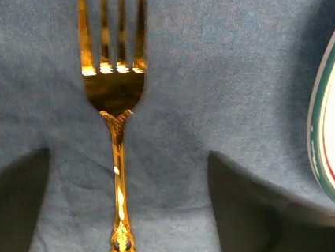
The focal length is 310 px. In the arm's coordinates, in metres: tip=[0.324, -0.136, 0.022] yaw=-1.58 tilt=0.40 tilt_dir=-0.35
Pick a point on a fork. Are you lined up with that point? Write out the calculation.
Fork: pixel (116, 127)
Going straight down, the gripper lands at: (125, 150)
Gap right in the picture: about -0.004 m
Gap up in the picture: about 0.014 m
Picture right, in the arm's axes = (cos(yaw), sin(yaw)) = (cos(-1.58), sin(-1.58)) = (-0.009, -1.000)
Picture up, in the arm's axes = (-sin(yaw), cos(yaw)) = (1.000, -0.009)
Move = gap right * picture right + gap up * picture up = -0.004 * (-0.009, -1.000) + 0.014 * (1.000, -0.009) = (0.014, 0.004) m
New position = tip + move = (0.324, -0.136) + (0.014, 0.004) = (0.338, -0.132) m
Distance to move = sqrt(0.014^2 + 0.004^2) = 0.015 m
Lined up (within 0.02 m)? 0.015 < 0.02, so yes
